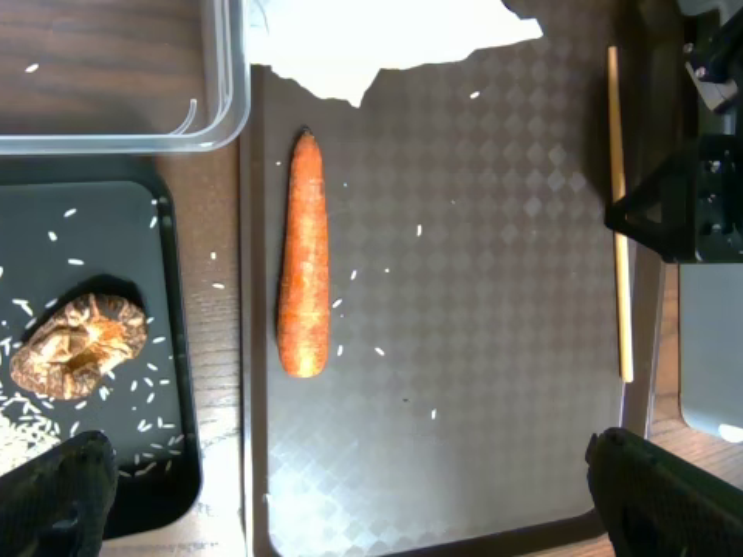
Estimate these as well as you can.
- Counting sideways only, which of the chopstick seen at column 623, row 273 or the carrot seen at column 304, row 304 sits farther from the left side of the frame?
1. the chopstick 2. the carrot
- 1
- From the camera's view, which way should the gripper move to get away from the chopstick seen at column 623, row 273: left or right?
1. left 2. right
- 1
- Turning the camera which way, right or left, would succeed in moving the black tray seen at column 110, row 186 toward the centre of the frame?
1. left 2. right
- 1
